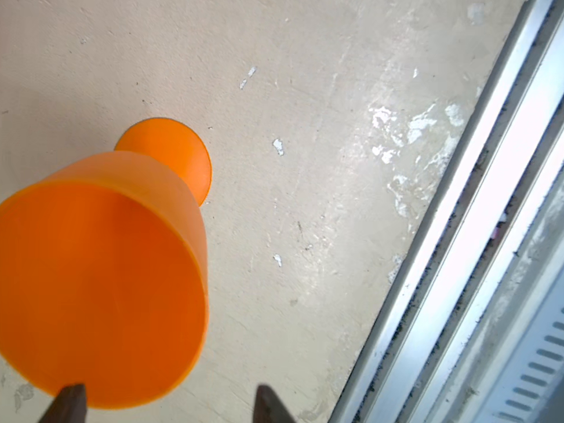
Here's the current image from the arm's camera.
Does the spot at pixel (32, 131) appear deeper in the image than the spot at pixel (276, 381)?
A. No
B. Yes

A

Does the spot at pixel (448, 249) appear deeper in the image than the spot at pixel (176, 17)?
A. Yes
B. No

A

Does the spot at pixel (491, 175) appear deeper in the image than the spot at pixel (4, 51)?
A. No
B. Yes

B

Checking: how far is the spot at pixel (391, 87) from my camera right now?
A. 5.5 inches
B. 2.7 inches
C. 11.2 inches

C

Tell me the distance between the spot at pixel (176, 17) and the spot at pixel (448, 249).
A. 2.3 inches
B. 19.6 inches
C. 9.6 inches
D. 4.7 inches

C

